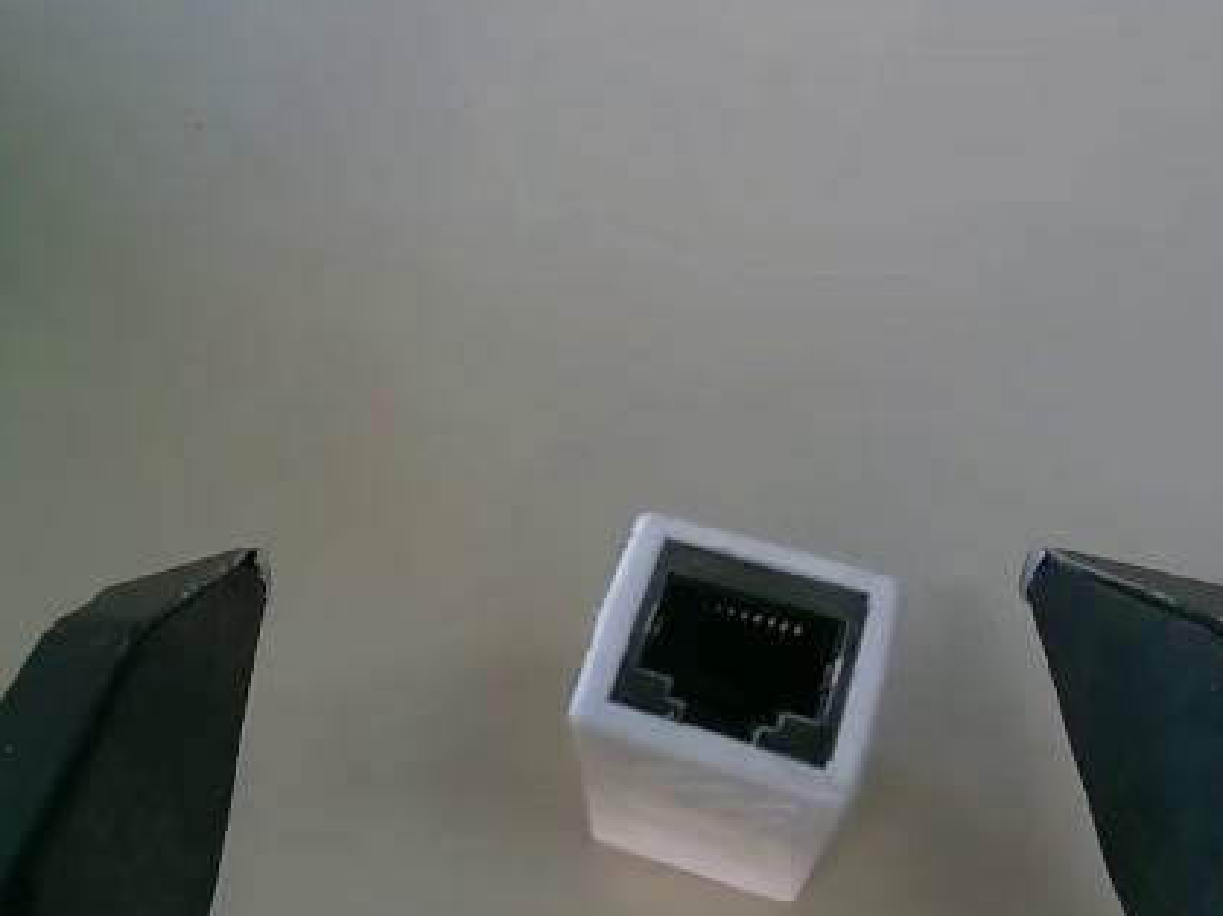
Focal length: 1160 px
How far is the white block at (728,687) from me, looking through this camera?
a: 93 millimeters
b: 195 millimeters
a
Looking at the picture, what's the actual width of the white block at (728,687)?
22 millimeters
